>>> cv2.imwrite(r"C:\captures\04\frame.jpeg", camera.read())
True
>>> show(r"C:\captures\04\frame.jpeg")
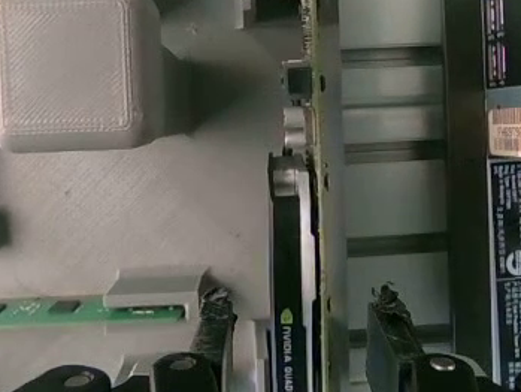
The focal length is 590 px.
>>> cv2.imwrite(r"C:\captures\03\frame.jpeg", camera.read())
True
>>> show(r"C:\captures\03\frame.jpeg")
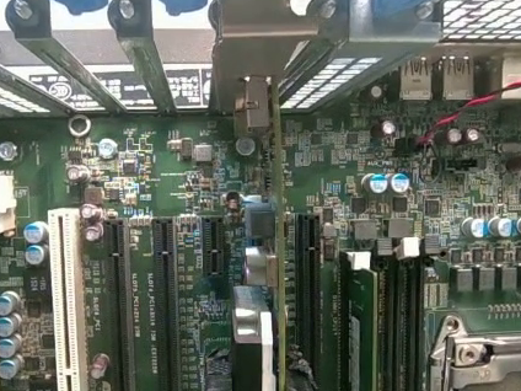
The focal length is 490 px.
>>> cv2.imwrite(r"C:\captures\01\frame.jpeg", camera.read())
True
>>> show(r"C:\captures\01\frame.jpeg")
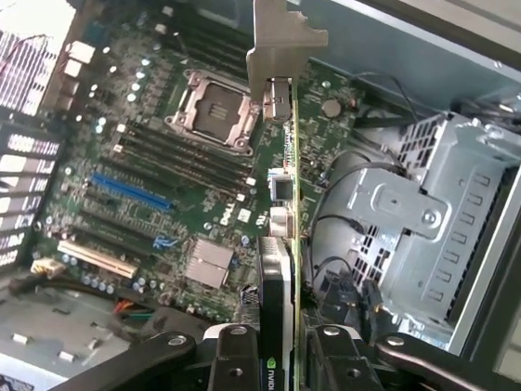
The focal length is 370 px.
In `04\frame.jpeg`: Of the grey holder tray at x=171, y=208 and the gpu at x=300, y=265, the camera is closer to the gpu.
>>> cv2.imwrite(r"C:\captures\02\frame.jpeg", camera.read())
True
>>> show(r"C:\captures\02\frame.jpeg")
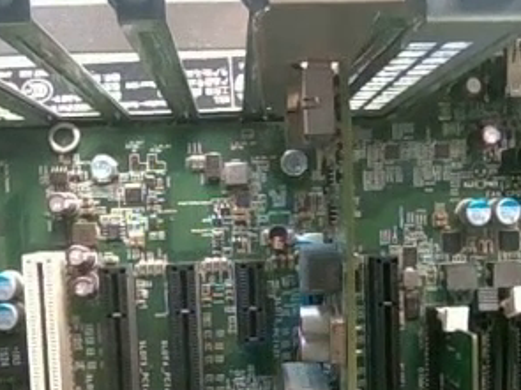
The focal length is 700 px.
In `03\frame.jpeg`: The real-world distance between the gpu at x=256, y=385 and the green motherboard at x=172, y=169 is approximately 0.107 metres.
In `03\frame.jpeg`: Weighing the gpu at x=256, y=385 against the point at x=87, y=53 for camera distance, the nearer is the gpu at x=256, y=385.
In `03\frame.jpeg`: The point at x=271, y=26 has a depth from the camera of 0.102 metres.
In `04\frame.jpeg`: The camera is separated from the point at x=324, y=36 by 0.230 metres.
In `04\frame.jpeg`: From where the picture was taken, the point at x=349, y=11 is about 0.239 metres away.
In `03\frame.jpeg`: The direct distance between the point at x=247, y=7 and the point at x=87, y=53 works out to 0.126 metres.
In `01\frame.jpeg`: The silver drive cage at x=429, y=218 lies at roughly 0.330 metres from the camera.
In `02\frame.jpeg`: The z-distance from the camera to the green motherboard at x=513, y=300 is 0.202 metres.
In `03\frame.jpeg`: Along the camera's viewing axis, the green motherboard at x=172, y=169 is 0.206 metres out.
